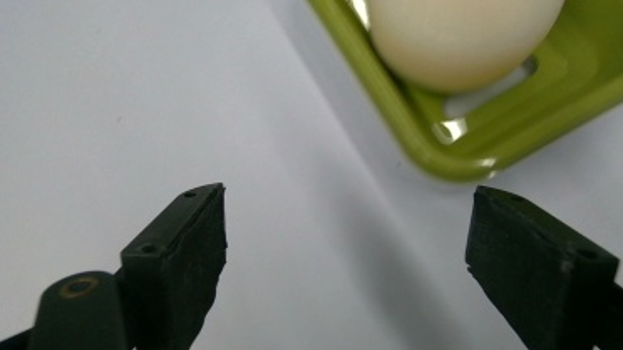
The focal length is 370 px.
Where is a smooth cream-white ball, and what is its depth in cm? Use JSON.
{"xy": [461, 27], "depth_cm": 11.4}
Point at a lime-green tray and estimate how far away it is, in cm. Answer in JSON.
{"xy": [598, 57], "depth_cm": 13.4}
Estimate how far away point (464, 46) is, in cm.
11.6
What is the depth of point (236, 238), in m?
0.163
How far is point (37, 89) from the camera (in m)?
0.193
